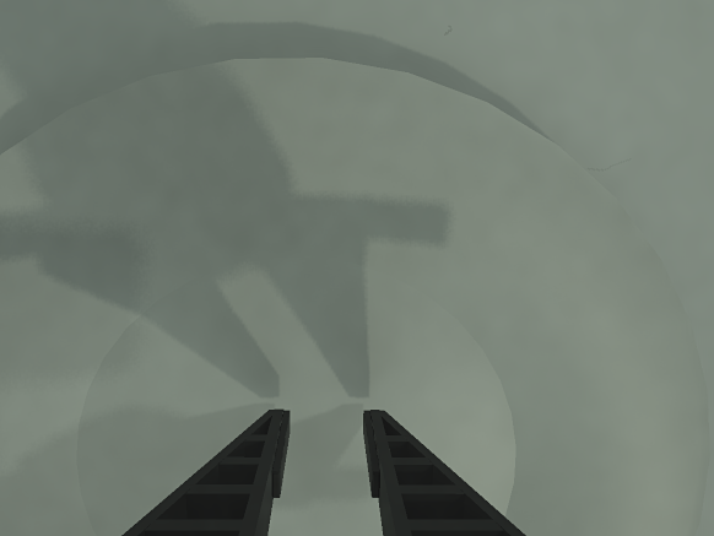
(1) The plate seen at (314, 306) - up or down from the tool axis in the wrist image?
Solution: Direction: up.
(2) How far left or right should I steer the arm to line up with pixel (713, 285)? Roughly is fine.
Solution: From here, 5 inches to the right.
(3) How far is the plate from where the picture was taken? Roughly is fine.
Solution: The camera is 6 inches from the plate.
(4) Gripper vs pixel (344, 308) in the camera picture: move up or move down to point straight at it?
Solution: I'd say up.
